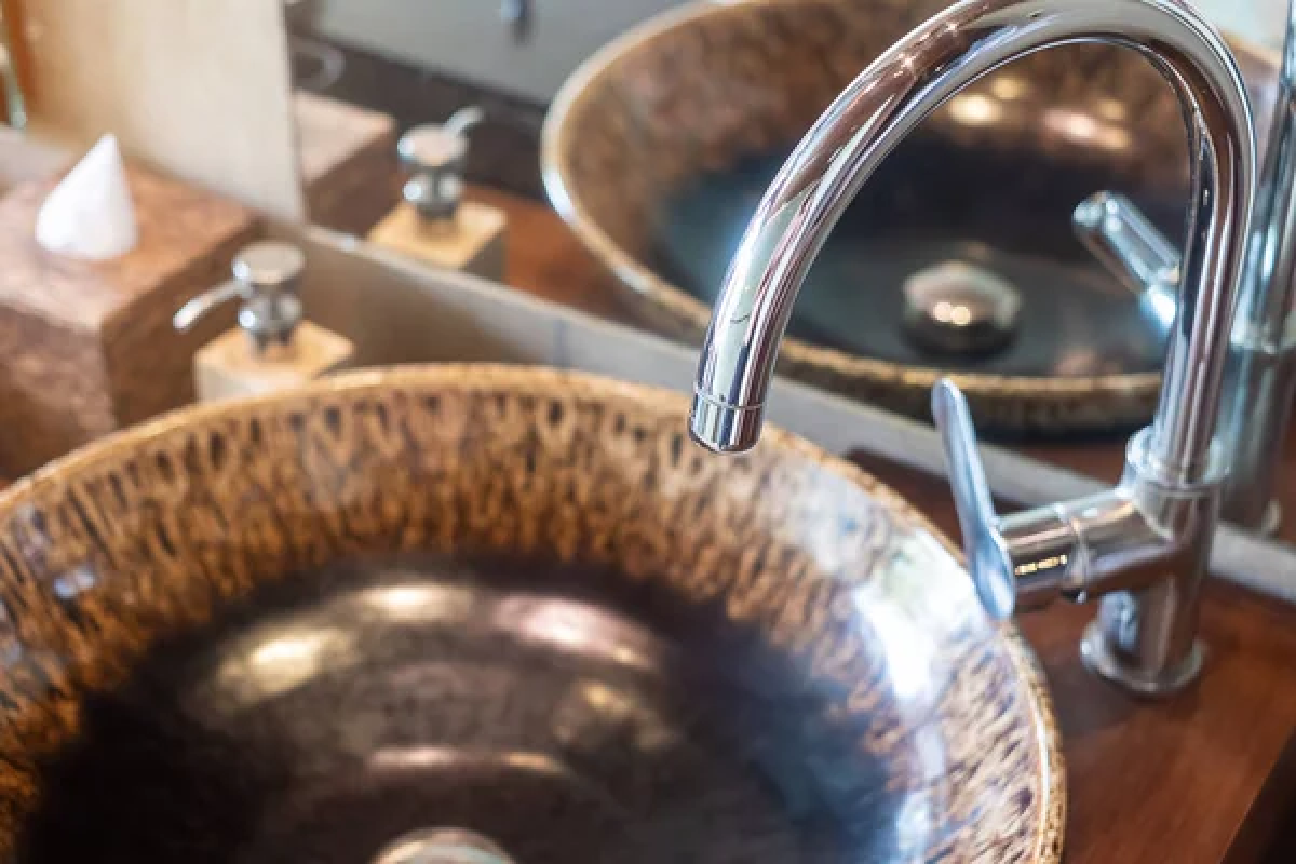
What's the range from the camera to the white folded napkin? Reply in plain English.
The white folded napkin sits 109.1cm from the camera.

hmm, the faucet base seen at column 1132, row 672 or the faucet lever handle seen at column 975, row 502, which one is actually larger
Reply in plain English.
The bigger of the two, the faucet base seen at column 1132, row 672 or the faucet lever handle seen at column 975, row 502, is the faucet lever handle.

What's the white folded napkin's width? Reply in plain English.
A gripper closing on the white folded napkin needs an opening of about 4.3cm.

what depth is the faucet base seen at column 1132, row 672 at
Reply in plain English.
In this image, the depth of the faucet base seen at column 1132, row 672 is roughly 95.0cm.

